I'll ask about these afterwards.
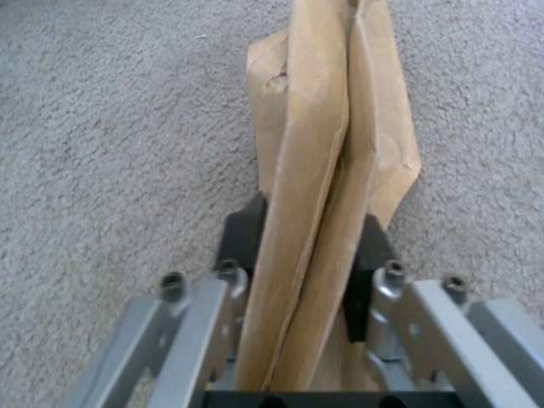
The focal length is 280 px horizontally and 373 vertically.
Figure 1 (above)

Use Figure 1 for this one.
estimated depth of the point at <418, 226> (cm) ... 13.9
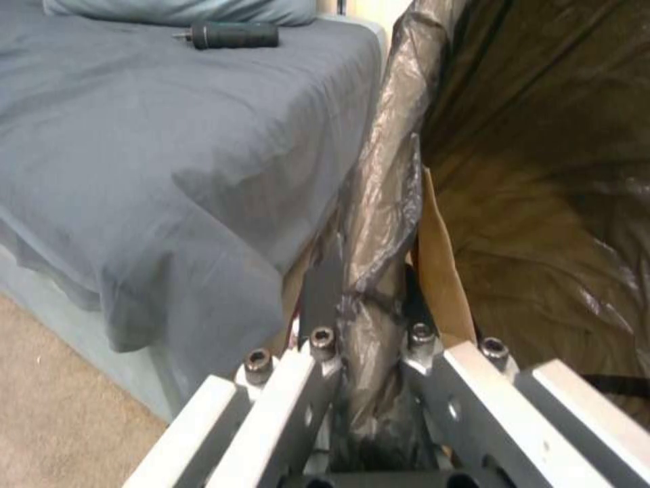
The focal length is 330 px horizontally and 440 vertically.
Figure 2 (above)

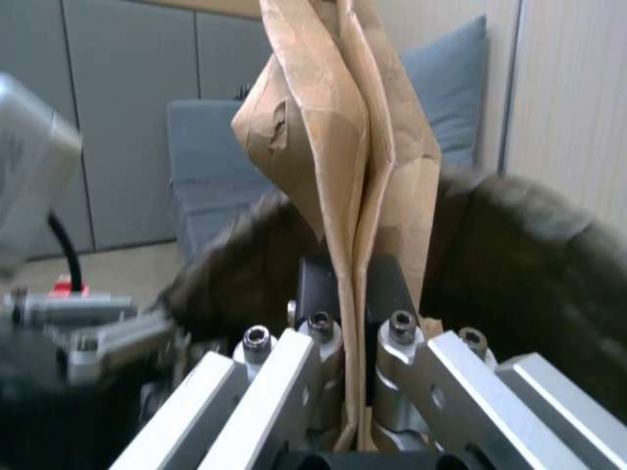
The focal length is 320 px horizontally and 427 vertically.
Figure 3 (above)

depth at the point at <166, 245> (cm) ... 149.8
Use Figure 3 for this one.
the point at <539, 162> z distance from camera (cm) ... 77.9
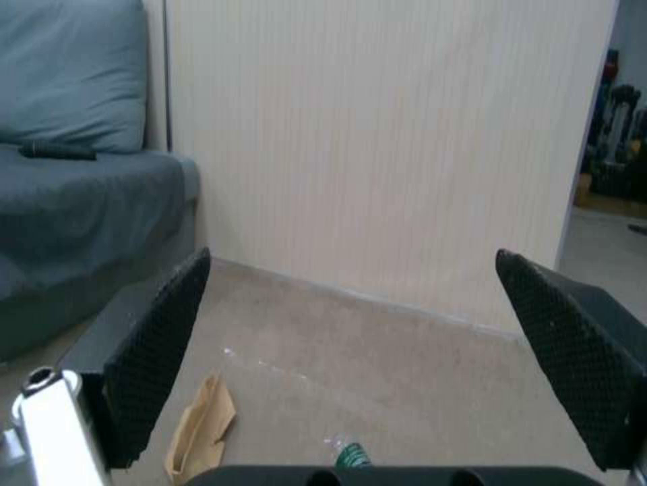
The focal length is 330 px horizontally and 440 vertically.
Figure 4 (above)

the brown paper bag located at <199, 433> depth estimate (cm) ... 58.7
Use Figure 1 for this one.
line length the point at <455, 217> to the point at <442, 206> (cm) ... 0.7
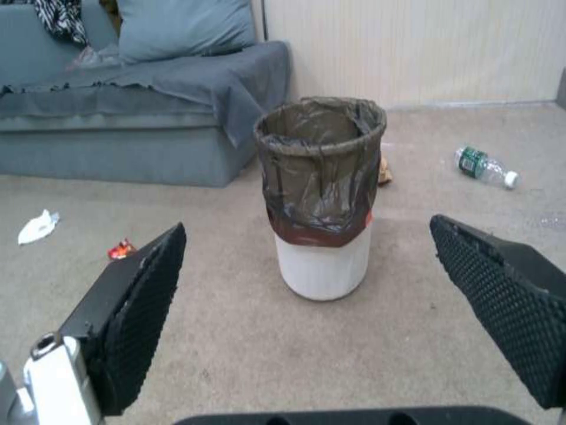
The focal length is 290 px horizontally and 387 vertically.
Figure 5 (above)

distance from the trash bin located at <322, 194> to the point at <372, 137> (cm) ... 10.4
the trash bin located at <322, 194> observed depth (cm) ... 47.4
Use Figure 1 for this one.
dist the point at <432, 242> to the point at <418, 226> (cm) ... 0.8
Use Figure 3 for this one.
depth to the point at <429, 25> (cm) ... 100.7
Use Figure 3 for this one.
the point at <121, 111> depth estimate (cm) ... 143.0
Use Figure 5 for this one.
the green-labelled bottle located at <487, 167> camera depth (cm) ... 83.5
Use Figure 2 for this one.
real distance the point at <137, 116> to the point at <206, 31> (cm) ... 28.8
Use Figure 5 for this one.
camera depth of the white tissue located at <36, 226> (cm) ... 88.7
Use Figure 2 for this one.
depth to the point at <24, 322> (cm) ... 57.0
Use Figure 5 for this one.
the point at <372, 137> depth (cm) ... 46.1
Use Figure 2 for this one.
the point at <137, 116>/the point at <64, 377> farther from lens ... point at <64, 377>
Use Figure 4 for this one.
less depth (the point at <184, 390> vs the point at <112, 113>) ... point at <184, 390>
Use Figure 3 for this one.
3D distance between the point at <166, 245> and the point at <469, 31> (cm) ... 135.9
